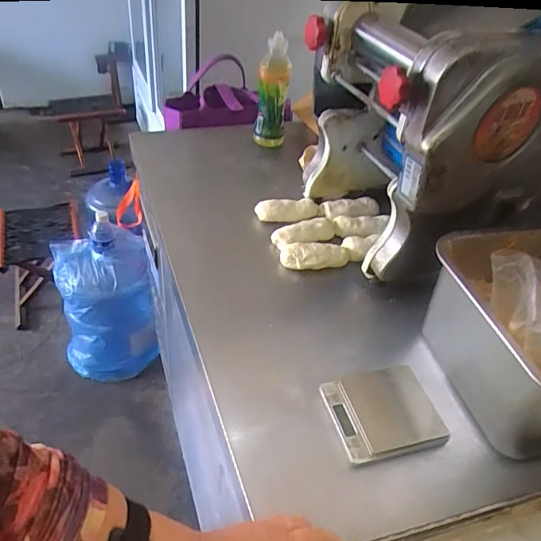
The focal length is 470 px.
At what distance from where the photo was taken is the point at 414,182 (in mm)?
585

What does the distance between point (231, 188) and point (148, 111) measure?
1362 mm

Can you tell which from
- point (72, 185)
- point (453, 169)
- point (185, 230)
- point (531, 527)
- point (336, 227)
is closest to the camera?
point (531, 527)

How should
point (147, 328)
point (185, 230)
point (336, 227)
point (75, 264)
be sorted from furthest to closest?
point (147, 328) → point (75, 264) → point (185, 230) → point (336, 227)

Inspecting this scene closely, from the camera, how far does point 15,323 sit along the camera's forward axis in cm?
153.8

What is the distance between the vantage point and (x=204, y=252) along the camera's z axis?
95.9 centimetres

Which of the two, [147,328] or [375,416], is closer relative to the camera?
[375,416]

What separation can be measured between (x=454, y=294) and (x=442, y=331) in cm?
5.5

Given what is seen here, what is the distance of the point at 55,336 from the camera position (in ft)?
4.928

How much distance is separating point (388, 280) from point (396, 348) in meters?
0.111

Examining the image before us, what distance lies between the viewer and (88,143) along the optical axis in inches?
90.03

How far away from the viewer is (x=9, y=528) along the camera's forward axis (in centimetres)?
28.3

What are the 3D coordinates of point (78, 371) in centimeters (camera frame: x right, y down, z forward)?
(-59.0, 30.9, 144.3)

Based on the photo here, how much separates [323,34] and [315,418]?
541 millimetres

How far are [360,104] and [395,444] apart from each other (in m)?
0.548

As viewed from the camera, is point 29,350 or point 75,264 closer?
point 75,264

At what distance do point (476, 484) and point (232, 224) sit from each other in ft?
1.992

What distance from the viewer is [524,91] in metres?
0.543

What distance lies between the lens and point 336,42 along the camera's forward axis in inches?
27.55

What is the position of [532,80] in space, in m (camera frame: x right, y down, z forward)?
(0.300, -0.217, 0.538)

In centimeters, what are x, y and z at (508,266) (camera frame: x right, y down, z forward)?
(24.2, -0.4, 47.6)

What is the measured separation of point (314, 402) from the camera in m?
0.574

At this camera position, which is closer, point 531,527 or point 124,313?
point 531,527
